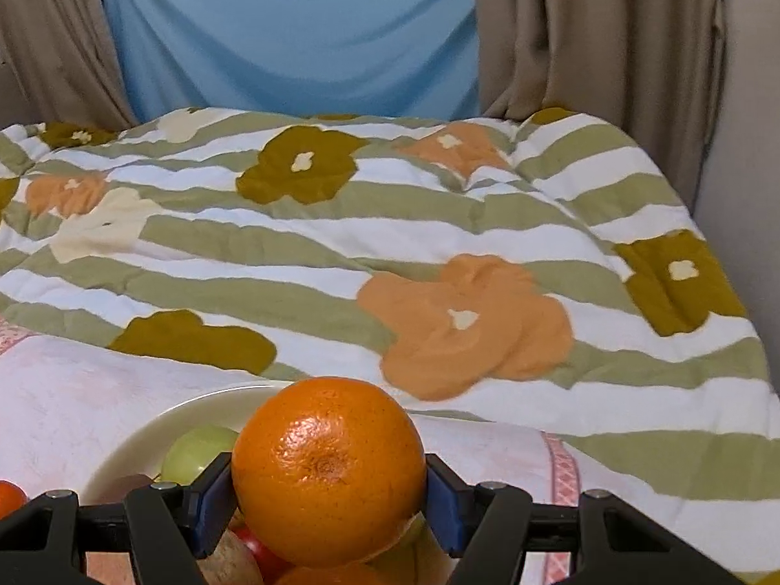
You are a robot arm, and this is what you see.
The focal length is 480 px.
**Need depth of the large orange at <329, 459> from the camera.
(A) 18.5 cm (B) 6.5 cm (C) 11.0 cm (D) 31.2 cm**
C

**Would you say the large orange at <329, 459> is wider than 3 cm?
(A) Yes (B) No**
A

